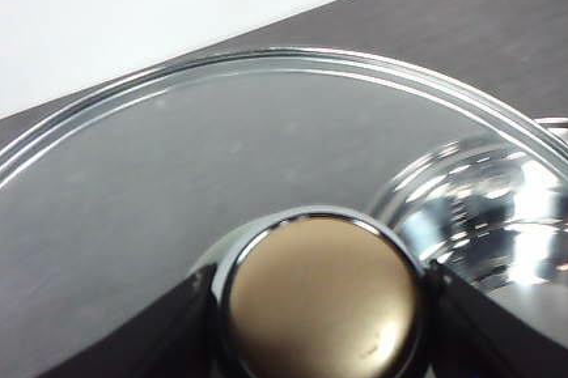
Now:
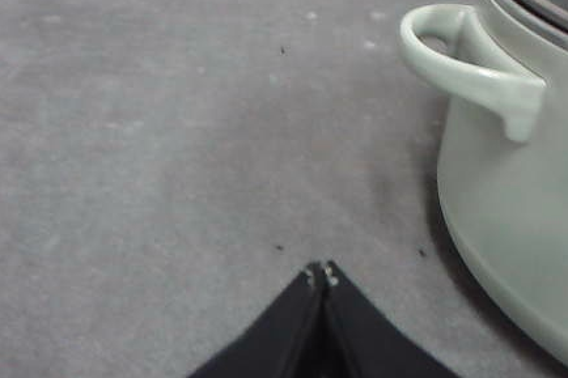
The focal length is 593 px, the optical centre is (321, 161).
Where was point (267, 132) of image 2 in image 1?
hidden
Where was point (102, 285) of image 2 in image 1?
out of view
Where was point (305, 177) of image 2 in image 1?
hidden
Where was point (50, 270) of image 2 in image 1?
out of view
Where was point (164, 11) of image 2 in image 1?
[117, 190]
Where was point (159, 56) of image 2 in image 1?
[131, 259]
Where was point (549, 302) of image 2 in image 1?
out of view
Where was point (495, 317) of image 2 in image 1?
out of view
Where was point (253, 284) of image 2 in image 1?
out of view
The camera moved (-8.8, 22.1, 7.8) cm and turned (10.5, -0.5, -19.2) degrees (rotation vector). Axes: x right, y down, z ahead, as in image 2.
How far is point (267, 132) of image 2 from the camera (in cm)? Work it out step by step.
Match in image 1: hidden, so can't triangulate
Depth by eye ≈ 39.8 cm
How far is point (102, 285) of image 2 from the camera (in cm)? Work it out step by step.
Match in image 1: out of view, so can't triangulate
Depth by eye ≈ 28.1 cm
